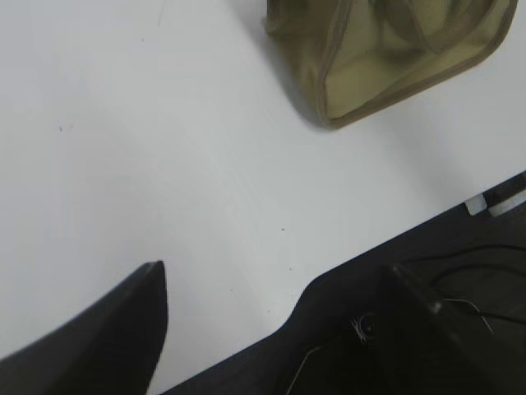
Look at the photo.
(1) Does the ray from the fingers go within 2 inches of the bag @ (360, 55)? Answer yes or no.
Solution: no
